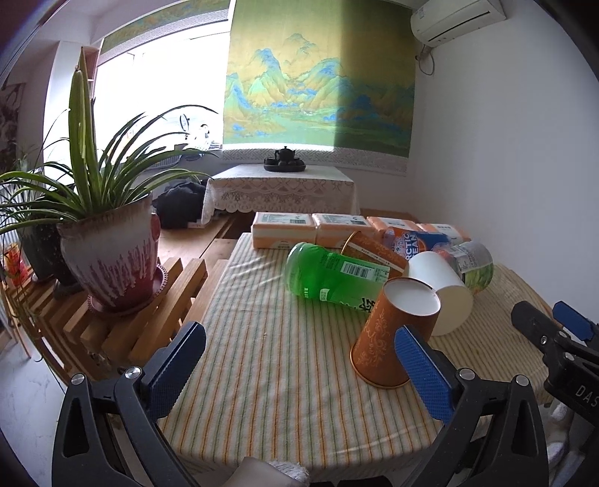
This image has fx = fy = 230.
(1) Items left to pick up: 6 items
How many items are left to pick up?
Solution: 6 items
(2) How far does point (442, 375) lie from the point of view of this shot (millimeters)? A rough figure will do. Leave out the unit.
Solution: 64
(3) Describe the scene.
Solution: A table with a striped cloth holds paper cups, a green bottle and several packages, with gripper jaws in the foreground. A potted plant with long leaves stands on a wooden slatted surface to the left. Behind are a window, a landscape picture and a smaller table with a lace cloth.
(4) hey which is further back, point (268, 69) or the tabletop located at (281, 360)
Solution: point (268, 69)
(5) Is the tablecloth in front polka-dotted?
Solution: No, it's striped.
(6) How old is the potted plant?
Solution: Can't tell from the photo.
